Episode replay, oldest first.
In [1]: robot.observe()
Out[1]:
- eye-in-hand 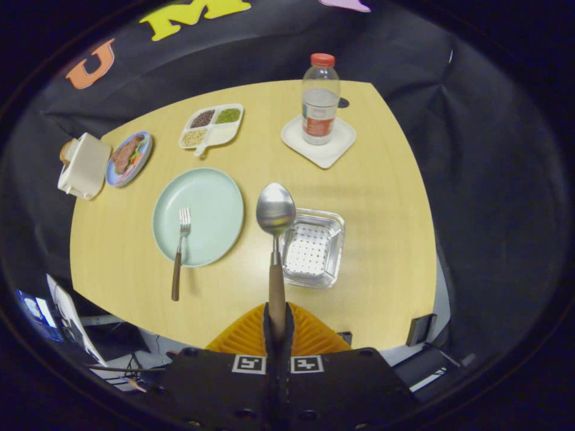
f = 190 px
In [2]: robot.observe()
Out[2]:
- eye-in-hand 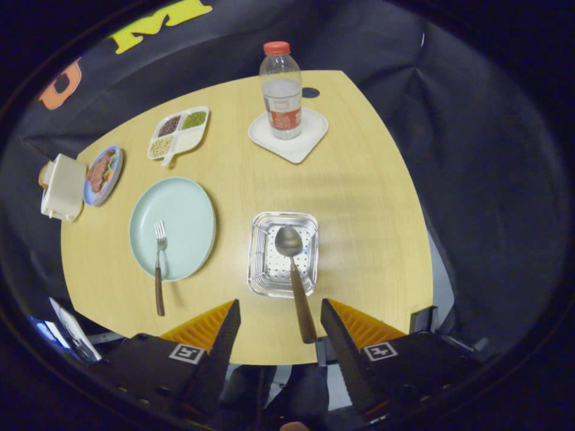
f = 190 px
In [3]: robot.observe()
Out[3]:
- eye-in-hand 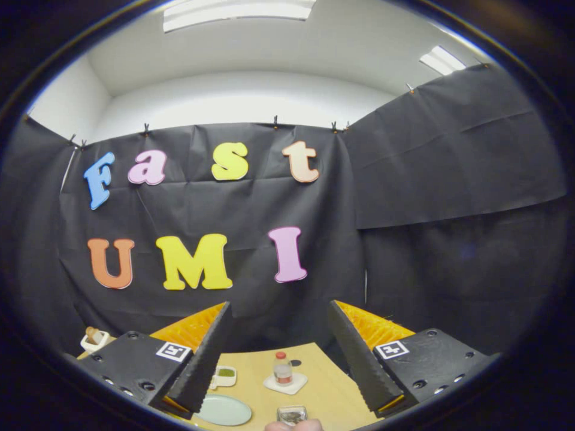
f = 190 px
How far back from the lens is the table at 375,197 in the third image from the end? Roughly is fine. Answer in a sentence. It's 33 cm away.
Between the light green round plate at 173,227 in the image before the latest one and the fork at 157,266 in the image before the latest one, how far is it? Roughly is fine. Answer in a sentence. I get 9 cm.
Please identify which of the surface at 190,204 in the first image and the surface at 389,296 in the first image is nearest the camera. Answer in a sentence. The surface at 389,296 in the first image is nearer.
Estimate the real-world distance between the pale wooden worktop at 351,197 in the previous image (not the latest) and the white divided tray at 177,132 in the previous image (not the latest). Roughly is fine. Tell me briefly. About 41 cm, straight-line.
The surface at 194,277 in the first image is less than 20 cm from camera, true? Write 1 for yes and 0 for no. 0
